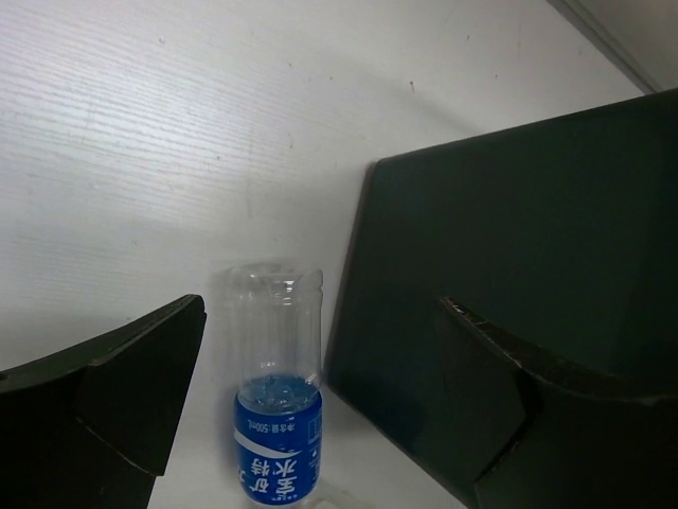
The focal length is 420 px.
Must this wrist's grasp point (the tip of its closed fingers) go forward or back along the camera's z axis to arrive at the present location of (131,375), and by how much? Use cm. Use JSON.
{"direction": "back", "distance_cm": 5.1}

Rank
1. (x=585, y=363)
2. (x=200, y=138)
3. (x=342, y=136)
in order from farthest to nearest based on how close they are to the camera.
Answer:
(x=342, y=136) > (x=200, y=138) > (x=585, y=363)

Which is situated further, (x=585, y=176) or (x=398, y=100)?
(x=398, y=100)

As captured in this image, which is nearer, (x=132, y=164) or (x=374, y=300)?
(x=132, y=164)

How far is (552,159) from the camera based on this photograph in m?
0.215

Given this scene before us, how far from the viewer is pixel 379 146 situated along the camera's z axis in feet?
1.209

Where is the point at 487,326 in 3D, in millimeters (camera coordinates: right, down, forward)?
(42, 18, 111)

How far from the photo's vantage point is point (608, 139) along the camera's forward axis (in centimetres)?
19.3

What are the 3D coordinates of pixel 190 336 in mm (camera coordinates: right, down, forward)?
(-47, 26, 138)

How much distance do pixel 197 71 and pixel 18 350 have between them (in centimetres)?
20.5

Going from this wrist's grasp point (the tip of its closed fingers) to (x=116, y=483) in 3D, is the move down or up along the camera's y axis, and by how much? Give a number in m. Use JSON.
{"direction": "down", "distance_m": 0.033}

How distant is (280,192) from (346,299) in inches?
4.11

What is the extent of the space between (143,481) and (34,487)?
0.128 feet

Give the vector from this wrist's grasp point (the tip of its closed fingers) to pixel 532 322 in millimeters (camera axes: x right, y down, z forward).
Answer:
(106, 15, 57)

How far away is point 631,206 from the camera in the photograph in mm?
178

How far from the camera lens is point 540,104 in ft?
1.617

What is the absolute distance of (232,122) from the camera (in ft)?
0.966

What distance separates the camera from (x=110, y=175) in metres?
0.256

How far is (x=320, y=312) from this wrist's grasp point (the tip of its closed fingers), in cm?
20.6

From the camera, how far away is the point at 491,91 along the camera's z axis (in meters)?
0.441

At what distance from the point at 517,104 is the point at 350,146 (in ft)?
0.794

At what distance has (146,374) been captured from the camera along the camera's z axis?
0.106 meters

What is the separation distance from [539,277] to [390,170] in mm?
161

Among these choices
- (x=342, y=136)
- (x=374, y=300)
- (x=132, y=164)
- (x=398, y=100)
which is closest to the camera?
(x=132, y=164)

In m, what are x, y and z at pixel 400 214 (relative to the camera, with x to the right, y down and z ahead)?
(0.052, -0.033, 0.311)

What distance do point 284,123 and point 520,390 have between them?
27.8cm

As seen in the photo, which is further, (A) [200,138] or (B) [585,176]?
(A) [200,138]
